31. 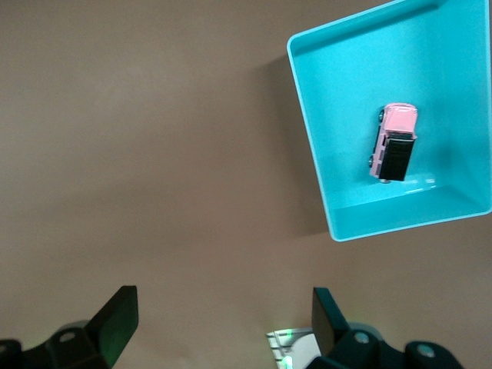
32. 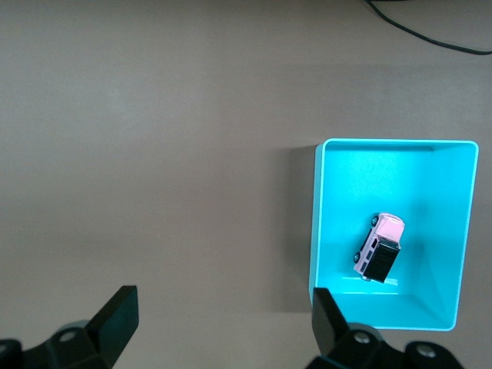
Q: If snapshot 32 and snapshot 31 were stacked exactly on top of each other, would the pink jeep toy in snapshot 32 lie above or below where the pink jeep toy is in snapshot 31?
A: Below
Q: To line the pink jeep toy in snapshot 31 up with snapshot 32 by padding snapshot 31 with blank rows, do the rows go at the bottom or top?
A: Top
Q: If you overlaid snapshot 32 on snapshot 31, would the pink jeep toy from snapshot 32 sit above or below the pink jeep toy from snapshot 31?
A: Below
